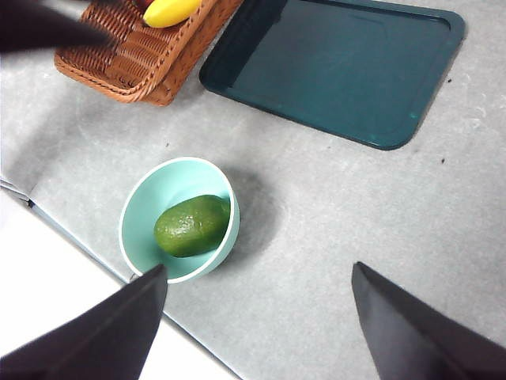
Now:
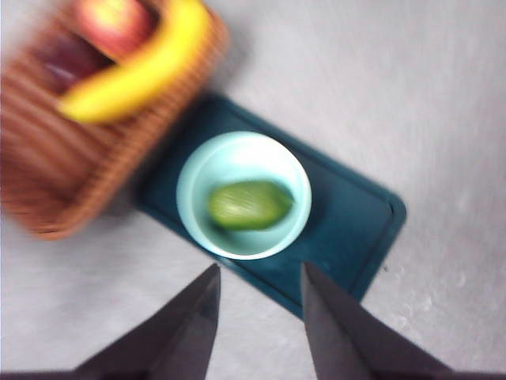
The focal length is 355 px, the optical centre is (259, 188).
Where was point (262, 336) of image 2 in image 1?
[323, 165]
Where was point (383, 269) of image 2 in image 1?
[445, 81]
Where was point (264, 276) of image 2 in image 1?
[320, 114]
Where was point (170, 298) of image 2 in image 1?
[235, 150]
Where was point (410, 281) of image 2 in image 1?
[479, 85]
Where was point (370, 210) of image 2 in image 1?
[424, 33]
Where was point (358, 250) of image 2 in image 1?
[415, 70]
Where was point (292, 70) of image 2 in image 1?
out of view
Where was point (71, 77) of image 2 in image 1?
out of view
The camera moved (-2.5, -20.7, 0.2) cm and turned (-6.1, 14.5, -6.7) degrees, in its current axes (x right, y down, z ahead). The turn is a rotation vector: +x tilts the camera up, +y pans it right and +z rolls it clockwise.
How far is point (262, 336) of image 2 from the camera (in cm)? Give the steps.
In image 1: (323, 165)
Lens distortion: small
Without the rotation = (323, 165) rotated by (6.1, -14.5, 6.7) degrees = (237, 130)
Disparity in y = 130 - 336 = -206 px
Pixels from centre = 130 - 188 = -58 px
Depth = (focal length * move down - pixels from centre * move ahead) / disparity = (355 * (-20.7) - (-58) * 0.2) / (-206) = (-7348.5 - (-11.6)) / (-206) = -7336.9 / (-206) = 35.6 cm
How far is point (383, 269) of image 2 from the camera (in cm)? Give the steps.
In image 1: (445, 81)
Lens distortion: small
Without the rotation = (445, 81) rotated by (6.1, -14.5, 6.7) degrees = (358, 67)
Disparity in y = 67 - 269 = -202 px
Pixels from centre = 67 - 188 = -121 px
Depth = (focal length * move down - pixels from centre * move ahead) / disparity = (355 * (-20.7) - (-121) * 0.2) / (-202) = (-7348.5 - (-24.2)) / (-202) = -7324.3 / (-202) = 36.3 cm
